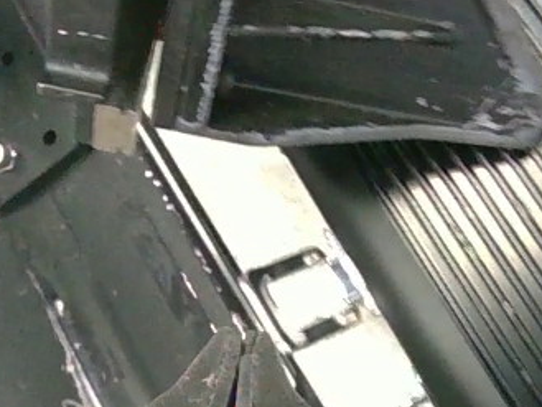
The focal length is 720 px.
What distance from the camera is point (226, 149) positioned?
0.265 meters

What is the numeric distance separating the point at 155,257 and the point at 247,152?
2.03 inches

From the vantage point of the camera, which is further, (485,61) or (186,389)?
(485,61)

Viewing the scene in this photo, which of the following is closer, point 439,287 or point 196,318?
point 439,287

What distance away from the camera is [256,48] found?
0.457 feet

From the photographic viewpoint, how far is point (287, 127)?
5.69 inches

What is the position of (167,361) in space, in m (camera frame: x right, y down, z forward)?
(-0.038, 0.057, 0.255)

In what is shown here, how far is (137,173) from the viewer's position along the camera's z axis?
0.893ft

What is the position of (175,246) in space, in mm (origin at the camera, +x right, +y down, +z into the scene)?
(-35, 16, 262)

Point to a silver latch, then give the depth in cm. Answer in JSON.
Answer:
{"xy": [307, 297], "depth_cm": 24.5}

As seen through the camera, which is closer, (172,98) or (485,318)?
(172,98)

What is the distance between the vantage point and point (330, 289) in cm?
24.3

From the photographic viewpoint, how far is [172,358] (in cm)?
25.4

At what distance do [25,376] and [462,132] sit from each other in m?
0.191

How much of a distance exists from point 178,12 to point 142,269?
0.158 meters

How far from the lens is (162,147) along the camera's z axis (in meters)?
0.272

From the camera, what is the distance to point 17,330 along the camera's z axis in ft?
0.894

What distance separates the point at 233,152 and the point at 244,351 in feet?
0.474
